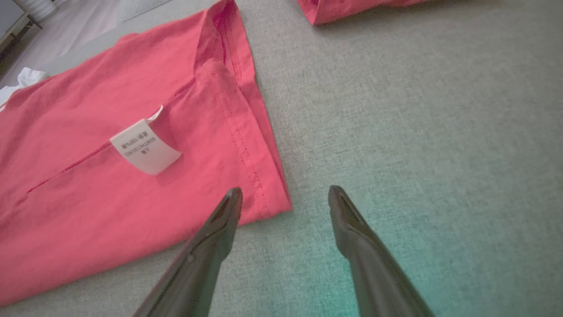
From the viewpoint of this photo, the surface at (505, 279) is 0.093 m away.
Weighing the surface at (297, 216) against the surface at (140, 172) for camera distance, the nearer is the surface at (297, 216).
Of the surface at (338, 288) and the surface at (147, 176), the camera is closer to the surface at (338, 288).
